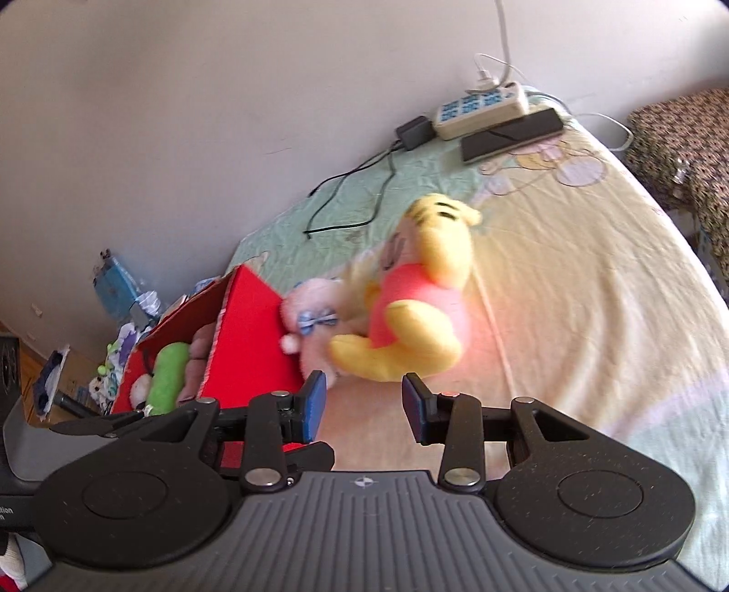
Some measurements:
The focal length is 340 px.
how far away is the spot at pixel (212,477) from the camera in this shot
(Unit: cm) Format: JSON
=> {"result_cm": 5.3}
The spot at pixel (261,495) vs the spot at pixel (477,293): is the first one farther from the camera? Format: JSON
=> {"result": false}
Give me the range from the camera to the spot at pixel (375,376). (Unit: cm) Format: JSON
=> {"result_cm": 28.0}
